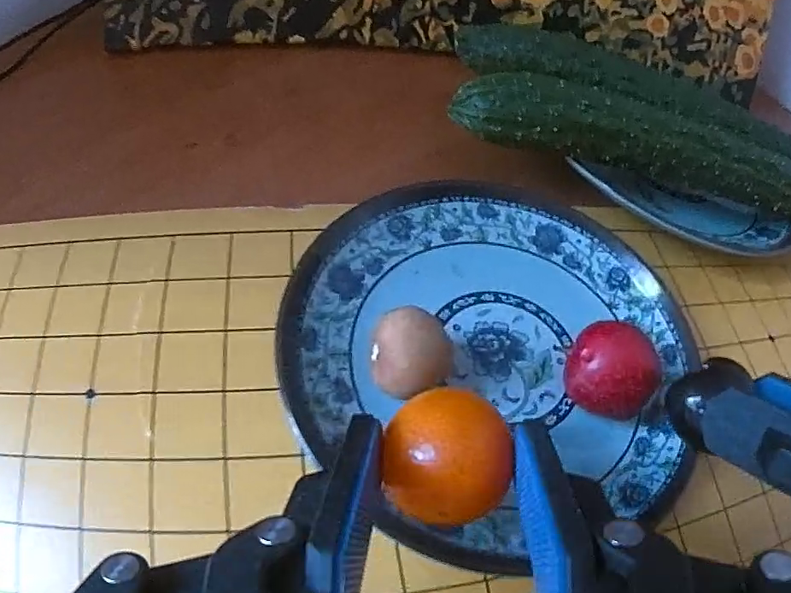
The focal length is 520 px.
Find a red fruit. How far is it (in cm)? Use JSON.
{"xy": [611, 368], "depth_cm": 15.3}
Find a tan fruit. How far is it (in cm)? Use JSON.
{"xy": [412, 361], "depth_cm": 14.6}
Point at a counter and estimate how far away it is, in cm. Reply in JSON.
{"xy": [209, 142], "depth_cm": 22.6}
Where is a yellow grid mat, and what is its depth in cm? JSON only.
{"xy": [124, 355], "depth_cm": 15.1}
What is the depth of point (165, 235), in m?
0.18
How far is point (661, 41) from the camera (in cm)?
32.9
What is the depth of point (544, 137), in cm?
21.0
